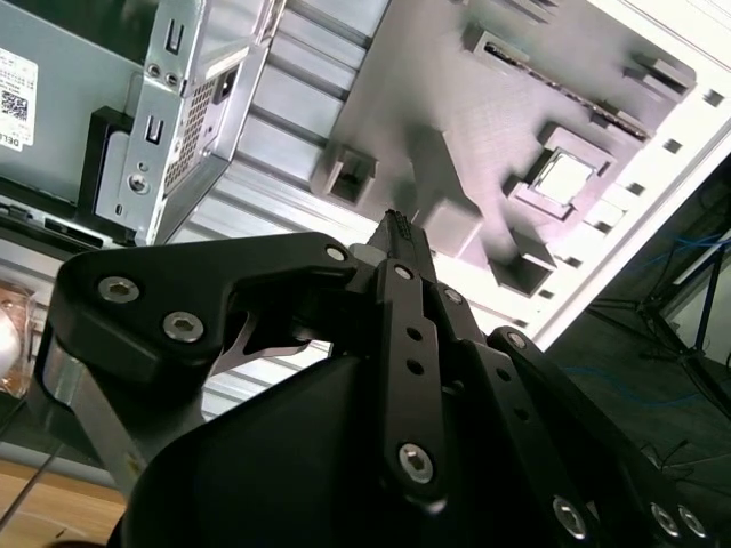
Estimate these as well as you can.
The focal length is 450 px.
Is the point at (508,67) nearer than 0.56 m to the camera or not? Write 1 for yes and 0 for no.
1
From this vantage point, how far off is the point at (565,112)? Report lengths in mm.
333
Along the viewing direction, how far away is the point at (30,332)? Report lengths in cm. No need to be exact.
47
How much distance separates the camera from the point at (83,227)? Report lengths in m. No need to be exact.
0.21
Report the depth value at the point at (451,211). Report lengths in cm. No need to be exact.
23
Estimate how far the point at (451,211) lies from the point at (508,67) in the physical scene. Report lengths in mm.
158
